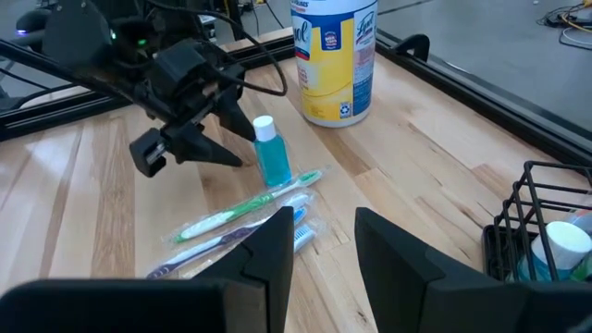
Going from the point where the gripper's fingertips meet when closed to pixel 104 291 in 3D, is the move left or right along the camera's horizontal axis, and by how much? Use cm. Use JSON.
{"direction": "left", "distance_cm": 3.3}

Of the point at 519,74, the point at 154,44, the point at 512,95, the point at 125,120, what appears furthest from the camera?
the point at 519,74

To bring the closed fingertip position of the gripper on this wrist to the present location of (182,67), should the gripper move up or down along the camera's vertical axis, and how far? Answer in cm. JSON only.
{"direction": "up", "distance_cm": 12.1}

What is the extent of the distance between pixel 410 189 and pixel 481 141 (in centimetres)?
13.3

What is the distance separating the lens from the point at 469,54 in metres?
2.362

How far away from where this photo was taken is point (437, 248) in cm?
29.4

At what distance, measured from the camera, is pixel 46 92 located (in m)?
0.644

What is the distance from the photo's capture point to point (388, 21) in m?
3.056

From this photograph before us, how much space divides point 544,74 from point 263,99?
7.756 ft

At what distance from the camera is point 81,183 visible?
426 millimetres

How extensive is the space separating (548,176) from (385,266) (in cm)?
37.5

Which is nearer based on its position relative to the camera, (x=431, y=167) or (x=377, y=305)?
(x=377, y=305)

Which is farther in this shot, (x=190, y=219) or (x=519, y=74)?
(x=519, y=74)

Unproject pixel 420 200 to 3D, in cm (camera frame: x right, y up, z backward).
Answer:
(14.0, -3.7, -33.8)

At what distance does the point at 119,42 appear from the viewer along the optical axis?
289 mm

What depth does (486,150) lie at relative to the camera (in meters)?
0.383

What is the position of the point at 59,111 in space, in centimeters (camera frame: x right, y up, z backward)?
(-44.2, 10.5, -55.7)

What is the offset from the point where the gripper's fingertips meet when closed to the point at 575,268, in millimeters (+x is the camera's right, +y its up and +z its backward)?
(157, -42, -70)

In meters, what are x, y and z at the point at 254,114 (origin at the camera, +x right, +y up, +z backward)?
(-0.069, 0.090, -0.505)

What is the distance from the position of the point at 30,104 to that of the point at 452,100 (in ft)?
2.639

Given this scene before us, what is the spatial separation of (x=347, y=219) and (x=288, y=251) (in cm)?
25.4

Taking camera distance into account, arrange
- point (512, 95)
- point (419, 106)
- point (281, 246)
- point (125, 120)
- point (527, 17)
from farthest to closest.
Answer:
point (527, 17), point (512, 95), point (125, 120), point (419, 106), point (281, 246)

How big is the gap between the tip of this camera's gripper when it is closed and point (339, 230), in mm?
222

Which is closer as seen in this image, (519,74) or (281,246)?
(281,246)

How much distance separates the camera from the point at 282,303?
0.266 feet

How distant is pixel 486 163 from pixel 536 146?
7.2 cm

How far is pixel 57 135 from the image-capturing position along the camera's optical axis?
529mm
